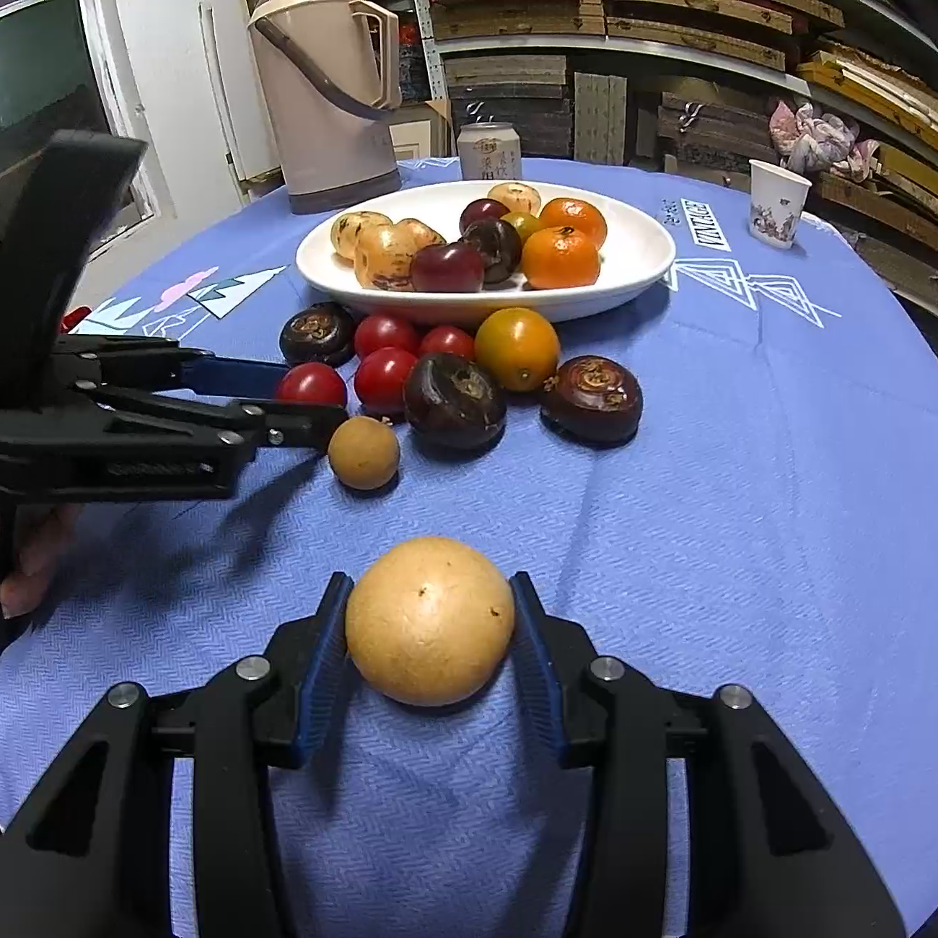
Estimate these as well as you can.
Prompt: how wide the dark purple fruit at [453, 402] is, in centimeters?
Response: 4.1 cm.

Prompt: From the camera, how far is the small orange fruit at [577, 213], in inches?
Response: 9.4 in.

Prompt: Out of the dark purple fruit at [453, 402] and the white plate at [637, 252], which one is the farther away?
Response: The white plate.

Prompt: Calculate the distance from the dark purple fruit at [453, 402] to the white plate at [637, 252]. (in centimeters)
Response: 20.9 cm.

